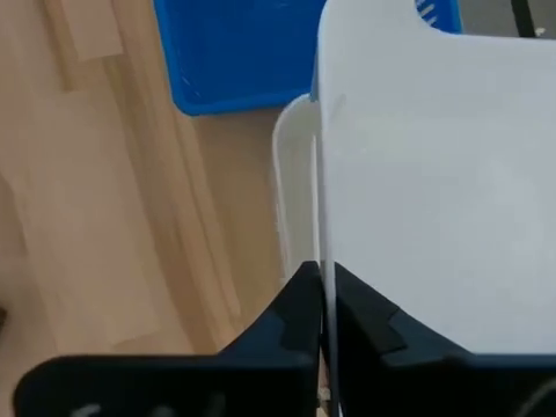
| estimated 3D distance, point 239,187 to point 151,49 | 15.8 cm |
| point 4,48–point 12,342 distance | 27.0 cm |
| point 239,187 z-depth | 38.4 cm |
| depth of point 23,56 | 35.5 cm |
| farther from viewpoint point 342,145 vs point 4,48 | Point 4,48 |
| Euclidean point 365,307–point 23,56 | 40.9 cm |
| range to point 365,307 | 7.5 cm |
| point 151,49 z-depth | 37.2 cm |
